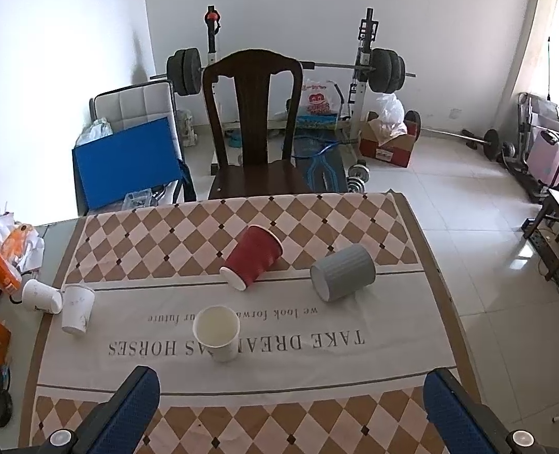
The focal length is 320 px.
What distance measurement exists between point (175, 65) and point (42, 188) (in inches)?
47.14

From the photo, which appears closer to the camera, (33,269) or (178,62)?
(33,269)

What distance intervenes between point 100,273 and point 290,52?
2103mm

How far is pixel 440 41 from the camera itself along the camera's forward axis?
6.612ft

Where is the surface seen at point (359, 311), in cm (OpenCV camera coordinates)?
(15.5, 16.0, 58.4)

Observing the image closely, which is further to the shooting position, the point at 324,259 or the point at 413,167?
the point at 413,167

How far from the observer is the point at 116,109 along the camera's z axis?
1302 millimetres

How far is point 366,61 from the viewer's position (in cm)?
191.8

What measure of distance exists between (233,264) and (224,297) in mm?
75

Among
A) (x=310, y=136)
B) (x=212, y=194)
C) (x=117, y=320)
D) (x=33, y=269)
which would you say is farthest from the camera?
(x=310, y=136)

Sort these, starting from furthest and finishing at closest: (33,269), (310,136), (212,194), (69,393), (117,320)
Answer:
(310,136) → (212,194) → (33,269) → (117,320) → (69,393)

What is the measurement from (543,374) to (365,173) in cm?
159.6

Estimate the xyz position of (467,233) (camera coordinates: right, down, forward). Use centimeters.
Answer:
(117.6, 0.3, 176.3)

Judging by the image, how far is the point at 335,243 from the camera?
0.708 m

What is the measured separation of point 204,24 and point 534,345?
2.894 metres

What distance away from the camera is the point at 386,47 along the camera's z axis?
6.899 ft

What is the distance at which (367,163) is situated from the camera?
2.247 meters

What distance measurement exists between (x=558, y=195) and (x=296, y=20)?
212.7 centimetres

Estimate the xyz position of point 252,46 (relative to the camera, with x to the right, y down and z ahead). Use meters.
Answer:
(-0.201, -1.340, 2.086)

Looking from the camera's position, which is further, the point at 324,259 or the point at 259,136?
the point at 259,136

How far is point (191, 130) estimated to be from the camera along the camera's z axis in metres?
2.408

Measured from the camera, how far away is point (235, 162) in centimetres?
215.0

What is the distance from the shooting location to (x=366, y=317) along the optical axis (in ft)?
1.887
